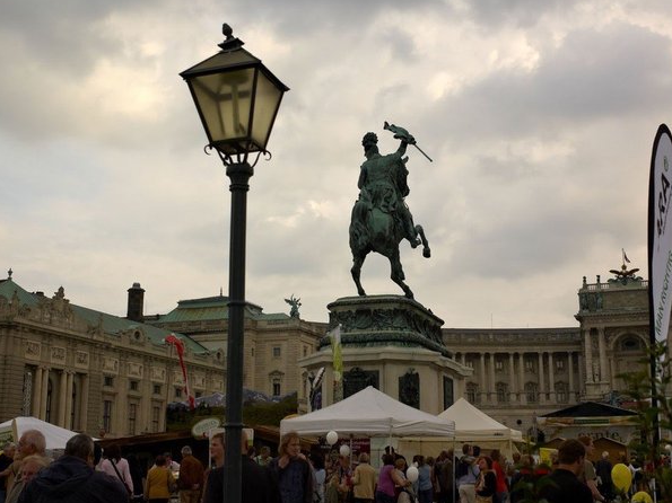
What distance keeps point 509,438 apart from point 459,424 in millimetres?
2892

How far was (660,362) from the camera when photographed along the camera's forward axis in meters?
5.23

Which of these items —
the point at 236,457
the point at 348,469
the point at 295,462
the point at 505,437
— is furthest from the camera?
the point at 505,437

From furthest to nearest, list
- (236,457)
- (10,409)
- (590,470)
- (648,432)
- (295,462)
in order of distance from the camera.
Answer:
(10,409)
(590,470)
(295,462)
(236,457)
(648,432)

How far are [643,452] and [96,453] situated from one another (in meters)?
12.9

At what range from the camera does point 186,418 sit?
240ft

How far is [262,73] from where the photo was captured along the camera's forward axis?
6625mm

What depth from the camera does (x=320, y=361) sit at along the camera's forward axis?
25900mm

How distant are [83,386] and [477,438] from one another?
60013 millimetres

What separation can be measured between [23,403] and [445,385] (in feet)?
166

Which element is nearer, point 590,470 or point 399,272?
point 590,470

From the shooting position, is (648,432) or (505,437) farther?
(505,437)

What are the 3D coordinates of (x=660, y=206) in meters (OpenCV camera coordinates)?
(2.99, -0.41, 8.39)

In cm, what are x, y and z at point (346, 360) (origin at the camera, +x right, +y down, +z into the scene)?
(28, 295, 2485)

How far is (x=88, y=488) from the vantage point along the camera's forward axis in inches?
265

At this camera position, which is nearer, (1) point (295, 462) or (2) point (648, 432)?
(2) point (648, 432)

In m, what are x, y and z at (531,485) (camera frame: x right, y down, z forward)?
(0.95, 1.14, 4.48)

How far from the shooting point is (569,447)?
7.13 m

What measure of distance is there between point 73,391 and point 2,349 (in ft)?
35.2

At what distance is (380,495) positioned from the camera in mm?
16739

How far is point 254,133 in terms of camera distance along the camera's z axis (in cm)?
670

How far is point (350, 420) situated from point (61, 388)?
6037 centimetres

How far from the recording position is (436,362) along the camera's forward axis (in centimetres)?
2569
